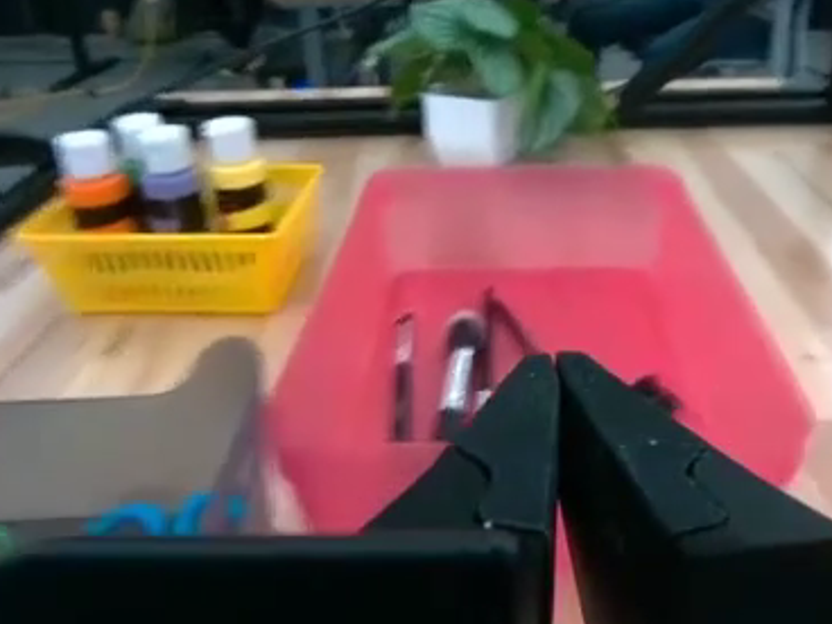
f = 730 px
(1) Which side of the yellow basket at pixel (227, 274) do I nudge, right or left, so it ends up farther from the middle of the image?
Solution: Right
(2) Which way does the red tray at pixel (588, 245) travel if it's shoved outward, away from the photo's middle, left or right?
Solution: Right
